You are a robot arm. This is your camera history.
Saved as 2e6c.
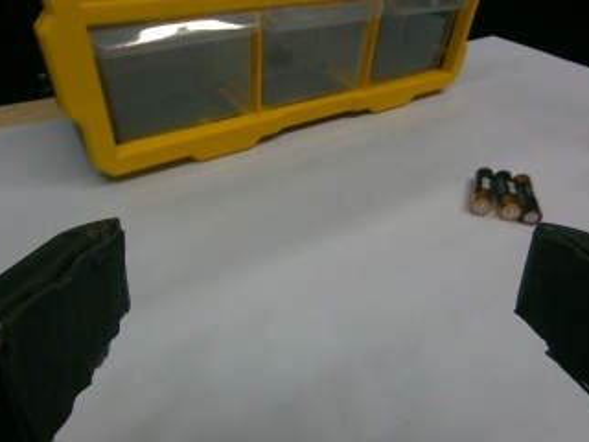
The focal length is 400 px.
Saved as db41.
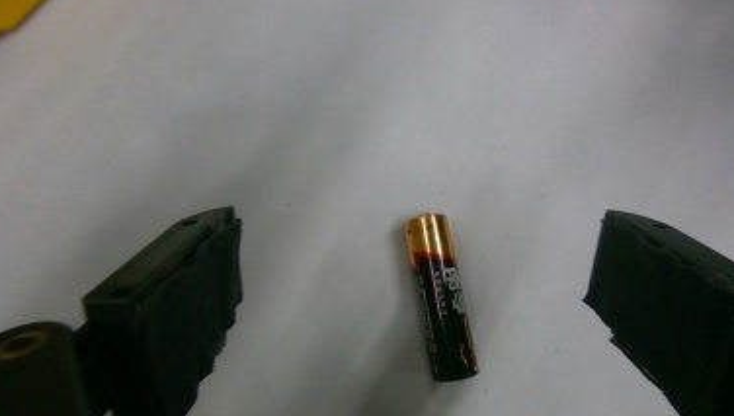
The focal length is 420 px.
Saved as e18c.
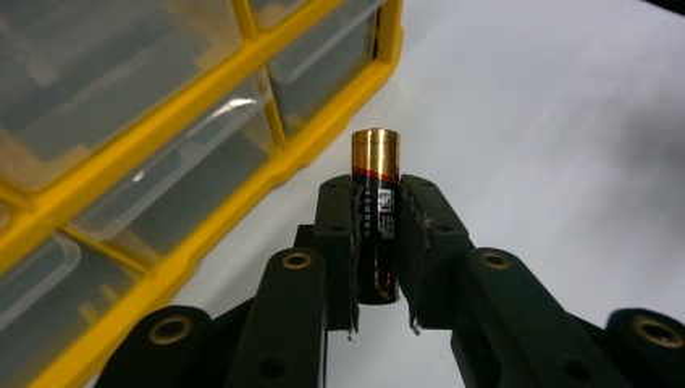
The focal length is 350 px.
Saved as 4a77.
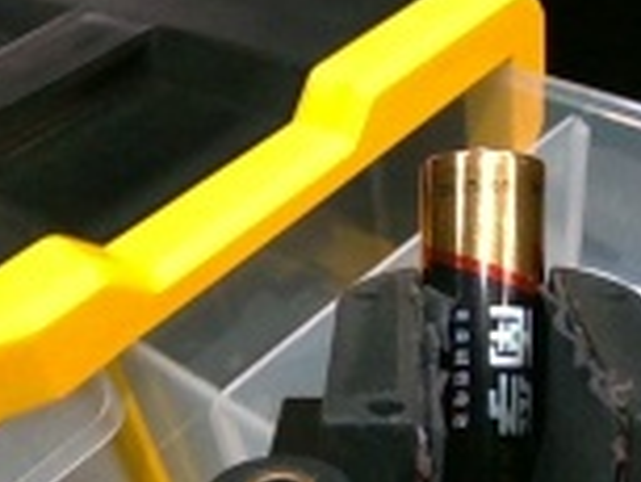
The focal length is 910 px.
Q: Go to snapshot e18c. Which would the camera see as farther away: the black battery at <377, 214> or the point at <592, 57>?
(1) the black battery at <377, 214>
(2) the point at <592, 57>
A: 2
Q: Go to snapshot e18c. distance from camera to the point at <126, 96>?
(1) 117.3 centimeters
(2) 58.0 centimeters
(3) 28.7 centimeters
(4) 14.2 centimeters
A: 4
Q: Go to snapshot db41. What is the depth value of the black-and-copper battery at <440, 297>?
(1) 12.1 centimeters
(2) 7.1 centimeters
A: 1
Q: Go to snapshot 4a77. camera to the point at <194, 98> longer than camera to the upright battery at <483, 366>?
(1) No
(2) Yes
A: 2
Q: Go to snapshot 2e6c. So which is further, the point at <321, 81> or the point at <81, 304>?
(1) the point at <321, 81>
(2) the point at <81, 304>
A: 1
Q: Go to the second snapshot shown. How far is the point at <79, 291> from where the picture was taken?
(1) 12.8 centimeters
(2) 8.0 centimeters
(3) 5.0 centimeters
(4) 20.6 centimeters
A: 1
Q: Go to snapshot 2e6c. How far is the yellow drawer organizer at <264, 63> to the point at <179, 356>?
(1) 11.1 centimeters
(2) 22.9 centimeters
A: 2
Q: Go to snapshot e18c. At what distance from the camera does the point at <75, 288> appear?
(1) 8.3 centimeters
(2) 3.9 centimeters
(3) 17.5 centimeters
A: 3
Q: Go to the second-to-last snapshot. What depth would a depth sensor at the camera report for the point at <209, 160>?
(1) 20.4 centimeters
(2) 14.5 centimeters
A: 1
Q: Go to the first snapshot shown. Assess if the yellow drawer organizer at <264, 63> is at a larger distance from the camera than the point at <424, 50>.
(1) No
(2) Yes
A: 1
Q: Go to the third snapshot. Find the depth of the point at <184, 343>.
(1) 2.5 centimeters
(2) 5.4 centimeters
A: 2
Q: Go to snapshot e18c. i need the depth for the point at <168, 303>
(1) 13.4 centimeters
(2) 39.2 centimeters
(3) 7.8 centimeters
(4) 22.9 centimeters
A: 4
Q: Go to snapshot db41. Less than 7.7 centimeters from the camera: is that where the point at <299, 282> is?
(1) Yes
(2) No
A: 2
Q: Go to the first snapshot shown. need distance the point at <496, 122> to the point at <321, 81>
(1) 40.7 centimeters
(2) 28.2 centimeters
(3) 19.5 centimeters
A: 3
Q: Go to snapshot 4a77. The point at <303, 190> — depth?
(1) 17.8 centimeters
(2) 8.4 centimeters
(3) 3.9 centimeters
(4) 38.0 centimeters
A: 1
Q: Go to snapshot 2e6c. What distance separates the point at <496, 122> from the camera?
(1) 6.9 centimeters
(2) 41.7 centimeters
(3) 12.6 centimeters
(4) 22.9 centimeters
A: 2
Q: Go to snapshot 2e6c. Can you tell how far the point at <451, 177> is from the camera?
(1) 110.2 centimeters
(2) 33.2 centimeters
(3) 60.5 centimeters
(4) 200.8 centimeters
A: 2
